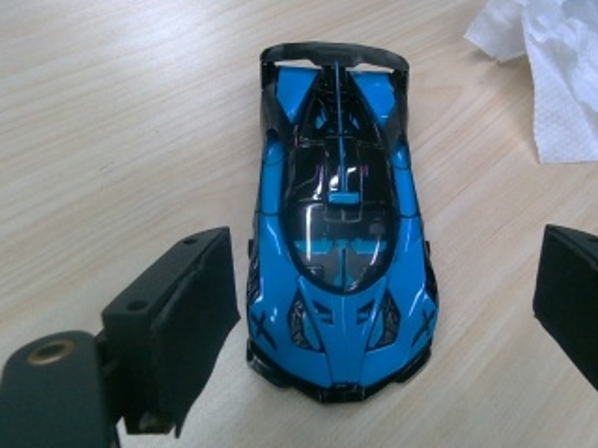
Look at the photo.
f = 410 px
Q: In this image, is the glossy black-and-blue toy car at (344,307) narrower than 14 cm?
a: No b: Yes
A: b
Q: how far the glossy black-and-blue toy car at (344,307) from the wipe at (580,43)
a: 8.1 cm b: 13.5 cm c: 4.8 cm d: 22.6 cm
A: d
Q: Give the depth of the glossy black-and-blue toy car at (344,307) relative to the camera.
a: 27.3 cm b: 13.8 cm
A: b
